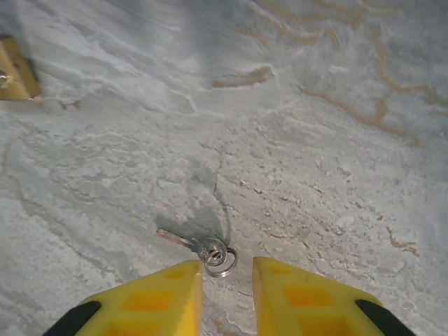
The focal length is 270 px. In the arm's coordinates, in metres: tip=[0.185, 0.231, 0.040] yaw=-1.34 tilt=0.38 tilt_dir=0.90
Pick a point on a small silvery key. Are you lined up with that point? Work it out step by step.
Small silvery key: at (198, 244)
Going straight down, the gripper lands at: (242, 239)
Offset right in the image ≈ -0.021 m
Offset up in the image ≈ -0.004 m
Image right, in the arm's axes = (cos(yaw), sin(yaw)) = (cos(-1.34), sin(-1.34)) = (0.229, -0.973)
Image up, in the arm's axes = (-sin(yaw), cos(yaw)) = (0.973, 0.229)
Move = offset right × image right + offset up × image up = -0.021 × (0.229, -0.973) + (-0.004) × (0.973, 0.229) = (-0.009, 0.020) m
Goal = tip + move = (0.185, 0.231) + (-0.009, 0.020) = (0.176, 0.251) m
Length of the move = √((-0.009)² + 0.020²) = 0.022 m
Lined up (within 0.02 m)? 0.022 ≥ 0.02, so no
